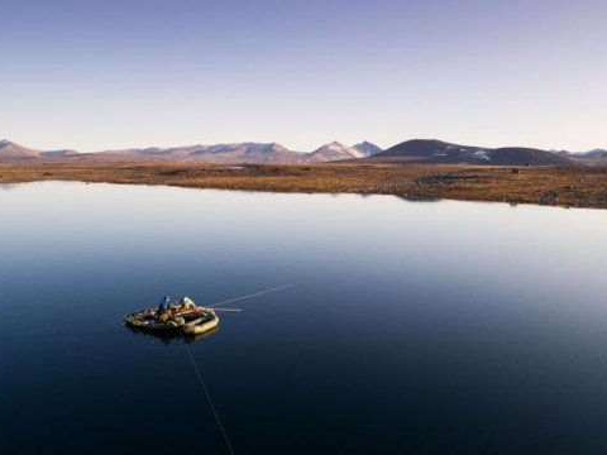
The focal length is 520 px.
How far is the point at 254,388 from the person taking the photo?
20268 mm

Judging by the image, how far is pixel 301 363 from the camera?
22615 mm

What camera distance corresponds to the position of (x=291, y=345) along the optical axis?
2464 centimetres

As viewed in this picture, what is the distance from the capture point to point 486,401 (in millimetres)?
19363

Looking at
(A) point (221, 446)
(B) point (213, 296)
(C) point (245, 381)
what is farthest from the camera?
(B) point (213, 296)

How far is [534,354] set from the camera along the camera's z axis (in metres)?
23.9

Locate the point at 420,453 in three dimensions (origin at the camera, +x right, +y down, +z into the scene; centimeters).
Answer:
(366, 708, 1611)

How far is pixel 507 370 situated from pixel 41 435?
59.4ft

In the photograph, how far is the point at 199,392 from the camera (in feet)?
66.0

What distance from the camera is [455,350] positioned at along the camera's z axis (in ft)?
79.6

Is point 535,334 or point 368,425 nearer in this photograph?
point 368,425

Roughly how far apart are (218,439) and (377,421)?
5.45 m

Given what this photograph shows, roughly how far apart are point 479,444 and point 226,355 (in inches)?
457

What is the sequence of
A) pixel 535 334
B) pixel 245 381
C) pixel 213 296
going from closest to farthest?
1. pixel 245 381
2. pixel 535 334
3. pixel 213 296

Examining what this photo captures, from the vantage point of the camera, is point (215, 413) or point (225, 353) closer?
point (215, 413)

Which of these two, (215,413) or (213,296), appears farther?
(213,296)

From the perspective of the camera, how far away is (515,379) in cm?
2127

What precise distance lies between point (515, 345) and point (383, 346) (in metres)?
6.49

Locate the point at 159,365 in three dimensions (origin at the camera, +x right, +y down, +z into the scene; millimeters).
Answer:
(-6231, 6032, 22657)

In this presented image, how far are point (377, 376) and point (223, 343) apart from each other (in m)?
7.92

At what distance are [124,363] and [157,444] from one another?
6.92 meters

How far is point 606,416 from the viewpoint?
18404 millimetres

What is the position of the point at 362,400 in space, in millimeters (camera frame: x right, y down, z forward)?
(2218, 6509, 19432)
